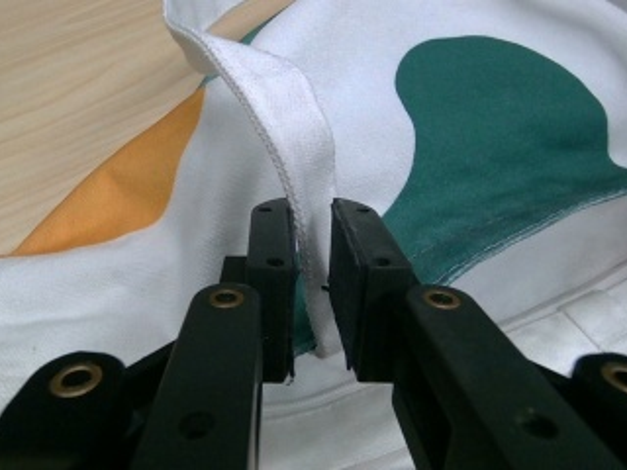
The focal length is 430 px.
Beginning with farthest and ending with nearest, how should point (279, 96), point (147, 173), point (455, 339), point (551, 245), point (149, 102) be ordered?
1. point (149, 102)
2. point (551, 245)
3. point (147, 173)
4. point (279, 96)
5. point (455, 339)

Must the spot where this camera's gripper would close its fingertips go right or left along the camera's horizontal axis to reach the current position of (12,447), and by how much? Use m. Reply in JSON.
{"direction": "left", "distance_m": 0.037}

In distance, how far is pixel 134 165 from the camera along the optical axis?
0.626ft

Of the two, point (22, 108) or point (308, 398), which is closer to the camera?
point (308, 398)

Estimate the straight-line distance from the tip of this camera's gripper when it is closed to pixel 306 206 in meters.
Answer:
0.011

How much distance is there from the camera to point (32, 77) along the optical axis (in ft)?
0.792

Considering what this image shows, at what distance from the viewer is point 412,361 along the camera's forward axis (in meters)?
0.075

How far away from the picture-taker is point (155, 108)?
0.247 metres

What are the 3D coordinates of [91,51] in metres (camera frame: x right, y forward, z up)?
(-0.140, 0.257, 0.116)

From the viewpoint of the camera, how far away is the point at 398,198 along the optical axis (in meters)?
0.181

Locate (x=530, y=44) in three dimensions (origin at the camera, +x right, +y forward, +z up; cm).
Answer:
(10.8, 22.1, 9.6)

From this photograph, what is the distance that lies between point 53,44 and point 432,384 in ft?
0.981

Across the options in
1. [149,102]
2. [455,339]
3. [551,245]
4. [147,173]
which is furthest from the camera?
[149,102]

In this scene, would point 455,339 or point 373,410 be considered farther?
point 373,410

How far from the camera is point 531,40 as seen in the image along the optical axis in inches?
8.77

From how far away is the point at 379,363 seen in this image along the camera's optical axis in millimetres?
86

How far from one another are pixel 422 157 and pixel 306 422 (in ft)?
0.389

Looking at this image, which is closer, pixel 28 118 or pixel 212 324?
pixel 212 324

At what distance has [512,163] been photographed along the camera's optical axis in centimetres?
20.0

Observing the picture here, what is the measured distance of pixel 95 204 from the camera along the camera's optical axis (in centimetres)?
18.4

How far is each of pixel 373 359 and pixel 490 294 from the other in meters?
0.140

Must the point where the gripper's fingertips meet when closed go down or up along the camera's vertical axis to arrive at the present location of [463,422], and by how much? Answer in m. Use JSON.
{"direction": "down", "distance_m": 0.022}

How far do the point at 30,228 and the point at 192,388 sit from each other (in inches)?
7.73

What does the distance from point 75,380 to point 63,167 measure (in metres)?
0.199

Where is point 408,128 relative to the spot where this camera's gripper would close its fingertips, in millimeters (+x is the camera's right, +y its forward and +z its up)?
(40, 77, 49)

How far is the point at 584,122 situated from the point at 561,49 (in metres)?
0.041

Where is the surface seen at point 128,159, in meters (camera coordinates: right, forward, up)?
(-0.086, 0.191, 0.035)
